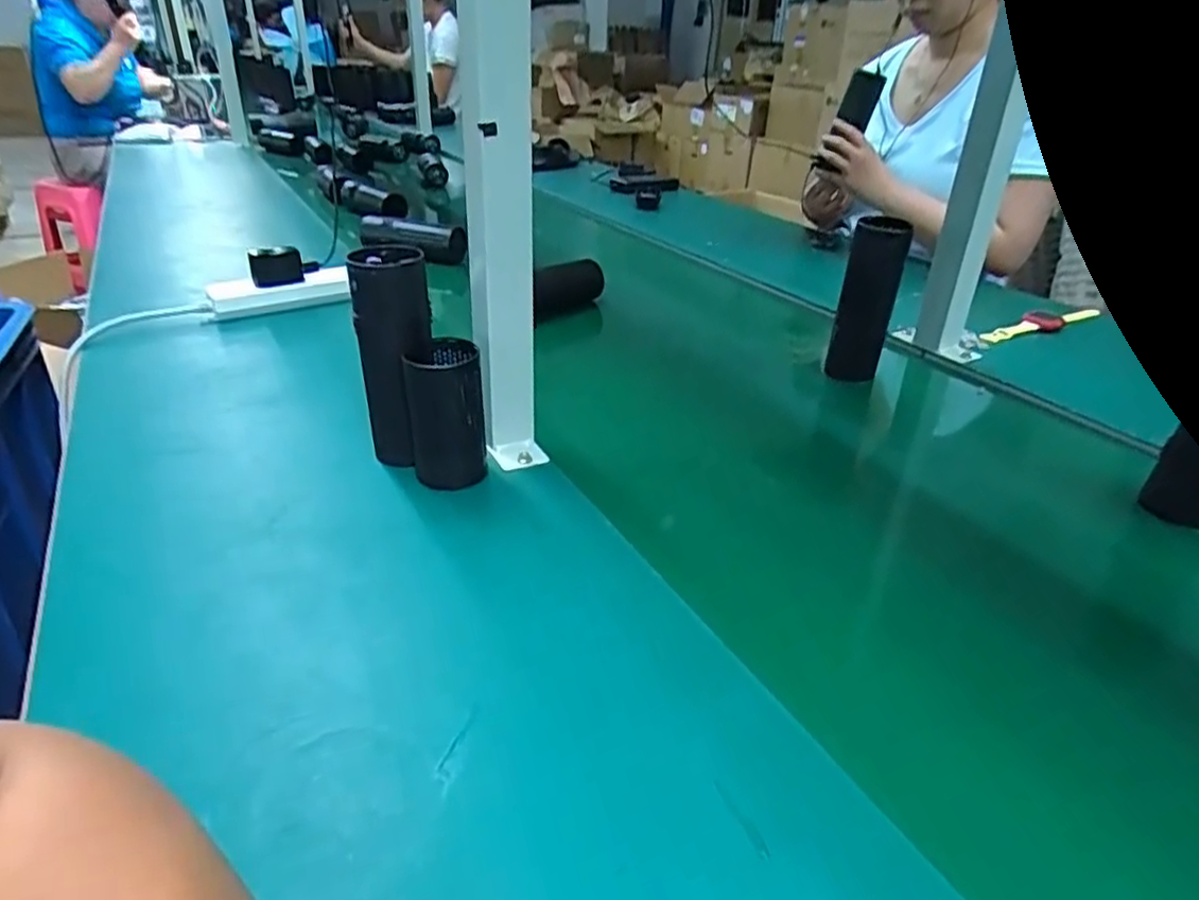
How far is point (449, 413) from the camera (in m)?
0.523
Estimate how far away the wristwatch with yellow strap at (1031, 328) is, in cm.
92.5
